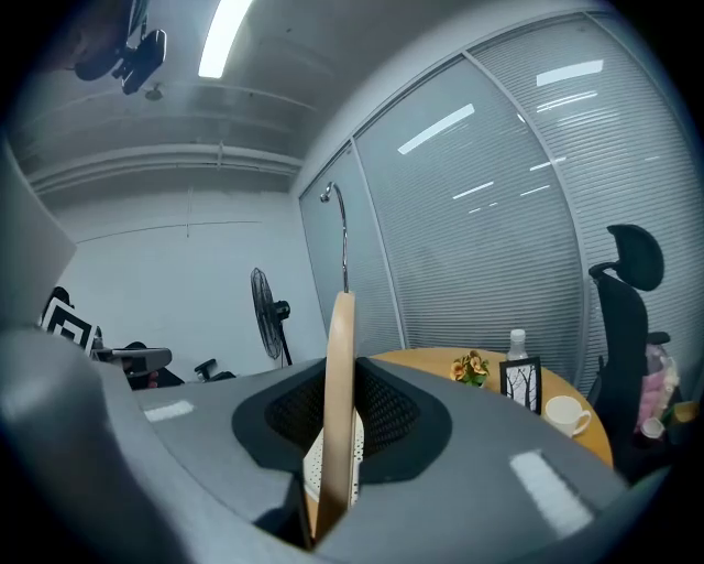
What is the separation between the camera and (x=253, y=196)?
71.83 inches

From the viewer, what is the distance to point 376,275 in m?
1.222

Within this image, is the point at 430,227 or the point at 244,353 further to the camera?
the point at 244,353

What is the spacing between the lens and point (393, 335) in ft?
3.885

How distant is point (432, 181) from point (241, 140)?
2.418 meters

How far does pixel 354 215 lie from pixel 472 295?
1003 millimetres

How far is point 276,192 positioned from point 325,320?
1809 millimetres

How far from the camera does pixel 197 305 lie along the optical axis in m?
1.317

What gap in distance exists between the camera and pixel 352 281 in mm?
1433

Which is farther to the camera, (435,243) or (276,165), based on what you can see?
(276,165)

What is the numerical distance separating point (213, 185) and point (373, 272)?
7.030ft

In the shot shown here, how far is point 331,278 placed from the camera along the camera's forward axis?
1654 millimetres

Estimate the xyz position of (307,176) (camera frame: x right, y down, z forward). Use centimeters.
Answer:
(-49.3, -116.9, 170.7)

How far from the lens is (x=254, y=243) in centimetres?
176.7

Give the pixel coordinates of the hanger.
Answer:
[341,386]

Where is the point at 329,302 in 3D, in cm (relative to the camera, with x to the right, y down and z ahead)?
(-22.5, 25.3, 176.0)

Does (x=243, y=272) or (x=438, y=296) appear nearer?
(x=438, y=296)

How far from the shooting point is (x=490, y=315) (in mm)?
695
